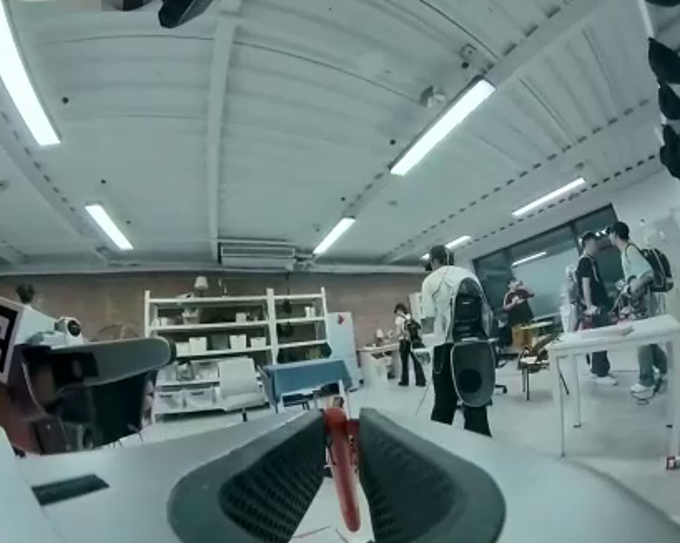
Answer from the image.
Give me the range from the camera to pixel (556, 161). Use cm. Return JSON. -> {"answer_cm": 273.9}
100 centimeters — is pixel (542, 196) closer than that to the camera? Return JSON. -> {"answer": false}
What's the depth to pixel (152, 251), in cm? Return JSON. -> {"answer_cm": 401.2}
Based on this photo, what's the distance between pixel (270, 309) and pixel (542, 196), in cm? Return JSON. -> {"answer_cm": 480.6}
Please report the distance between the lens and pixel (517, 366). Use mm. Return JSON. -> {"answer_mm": 3506}
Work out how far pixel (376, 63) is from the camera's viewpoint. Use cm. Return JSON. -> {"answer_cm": 138.4}
